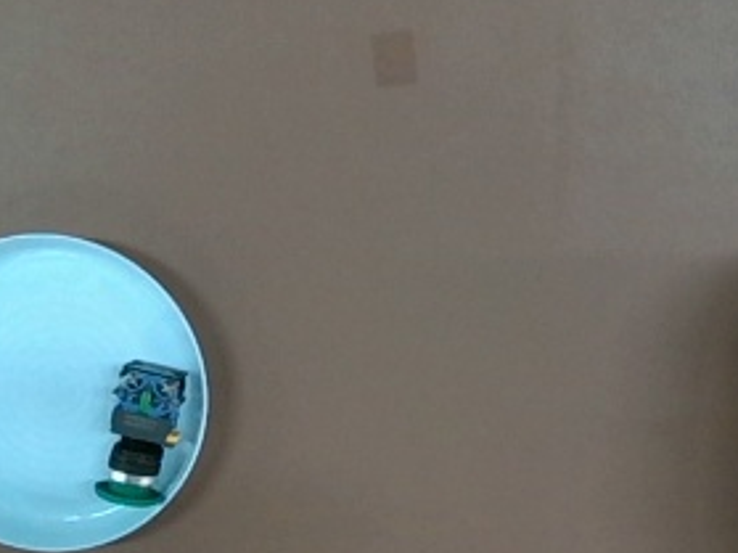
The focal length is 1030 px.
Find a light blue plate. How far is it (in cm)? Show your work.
Location: (9, 353)
Edge pixels: (25, 237), (69, 549)
Size in pixels = √((69 - 25)² + (549 - 237)²) = 315 px
Real size ≈ 18.3 cm
Distance = focal length · real size / size in pixels = 1030 · 18.3 / 315 = 59.8 cm
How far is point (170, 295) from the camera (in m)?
0.576
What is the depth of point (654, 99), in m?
0.581
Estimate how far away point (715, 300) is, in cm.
59.4
